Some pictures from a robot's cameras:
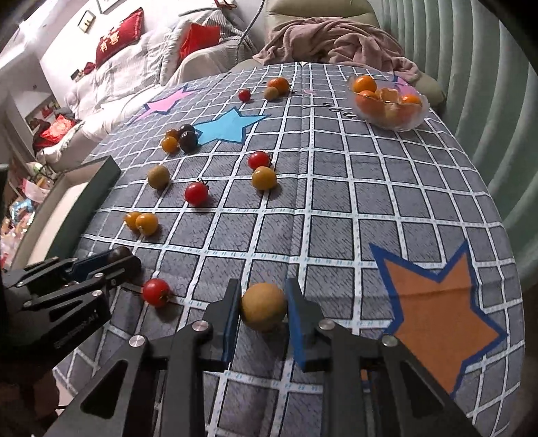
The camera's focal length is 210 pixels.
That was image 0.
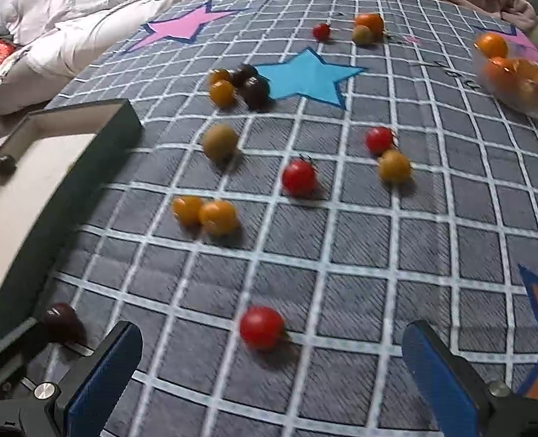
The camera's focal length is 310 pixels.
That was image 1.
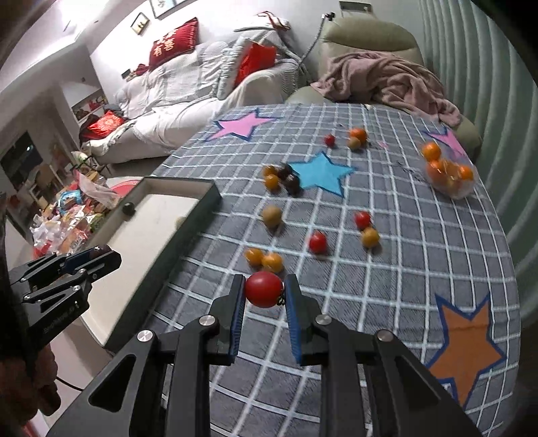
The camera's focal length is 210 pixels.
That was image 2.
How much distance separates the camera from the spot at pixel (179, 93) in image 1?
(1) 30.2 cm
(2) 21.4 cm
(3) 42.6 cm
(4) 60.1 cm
1

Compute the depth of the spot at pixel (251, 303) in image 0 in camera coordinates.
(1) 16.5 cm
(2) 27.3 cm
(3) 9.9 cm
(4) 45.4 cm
3

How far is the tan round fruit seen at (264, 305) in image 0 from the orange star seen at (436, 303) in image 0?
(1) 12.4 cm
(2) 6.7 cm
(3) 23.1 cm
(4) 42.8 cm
1

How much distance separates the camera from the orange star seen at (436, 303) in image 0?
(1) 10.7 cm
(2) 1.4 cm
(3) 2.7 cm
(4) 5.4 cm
1

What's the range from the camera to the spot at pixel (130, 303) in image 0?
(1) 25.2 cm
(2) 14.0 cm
2

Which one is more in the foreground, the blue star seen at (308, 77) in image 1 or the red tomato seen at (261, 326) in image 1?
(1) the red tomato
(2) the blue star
1

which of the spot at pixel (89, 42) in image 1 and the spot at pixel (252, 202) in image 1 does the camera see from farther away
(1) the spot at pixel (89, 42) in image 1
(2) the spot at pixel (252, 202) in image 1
1

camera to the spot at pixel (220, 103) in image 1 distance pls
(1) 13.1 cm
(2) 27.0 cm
2

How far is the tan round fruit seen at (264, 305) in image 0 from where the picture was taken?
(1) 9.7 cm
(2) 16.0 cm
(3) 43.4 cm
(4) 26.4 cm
1

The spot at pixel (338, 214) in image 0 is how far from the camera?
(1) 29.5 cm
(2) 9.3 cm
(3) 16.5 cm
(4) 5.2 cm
3

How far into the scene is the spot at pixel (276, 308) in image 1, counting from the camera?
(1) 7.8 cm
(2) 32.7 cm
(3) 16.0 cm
3

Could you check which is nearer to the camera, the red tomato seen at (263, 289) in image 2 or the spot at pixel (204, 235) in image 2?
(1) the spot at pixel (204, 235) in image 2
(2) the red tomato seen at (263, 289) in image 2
2

